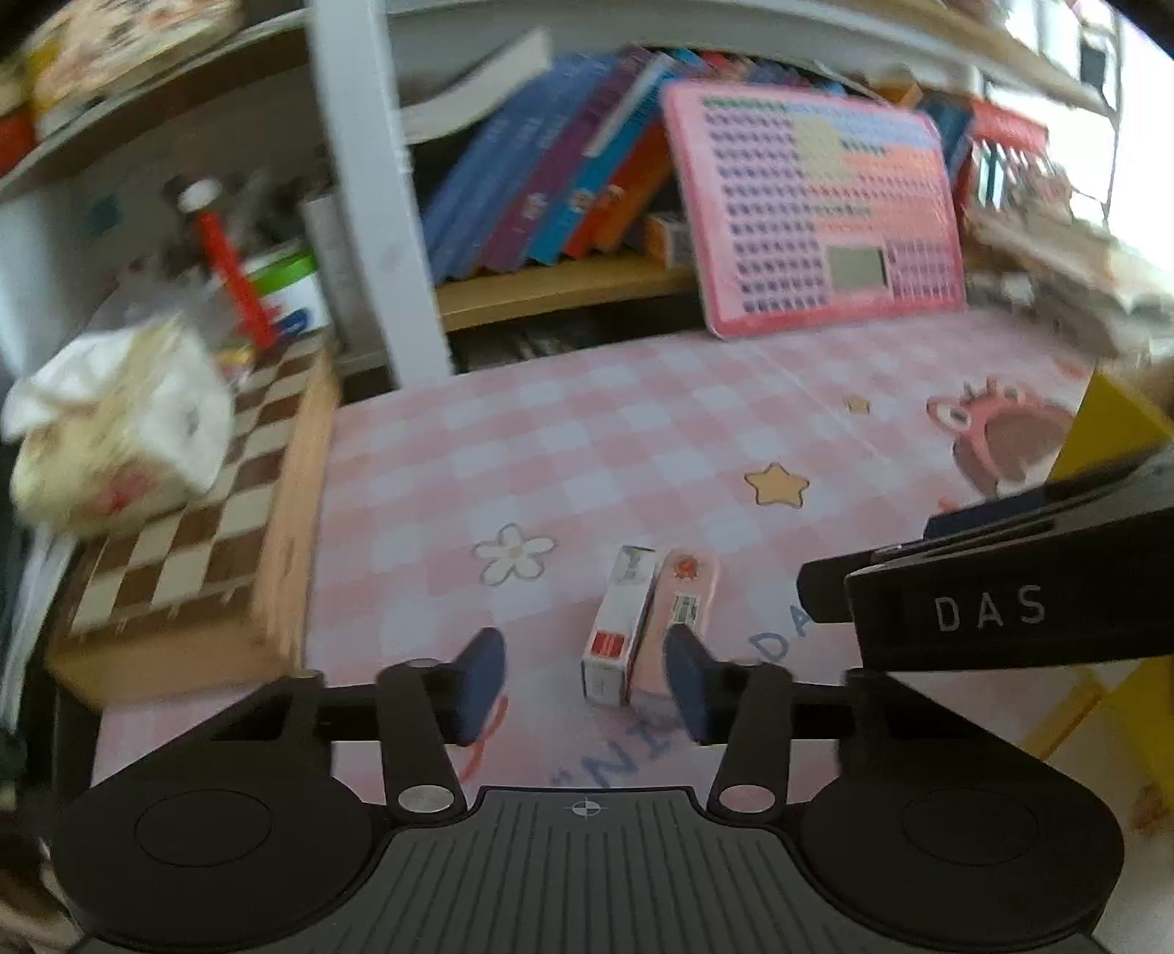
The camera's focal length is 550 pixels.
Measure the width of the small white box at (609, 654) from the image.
Roughly 0.016 m.
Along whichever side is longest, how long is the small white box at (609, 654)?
Roughly 0.062 m.
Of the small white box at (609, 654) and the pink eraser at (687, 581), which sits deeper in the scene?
The pink eraser.
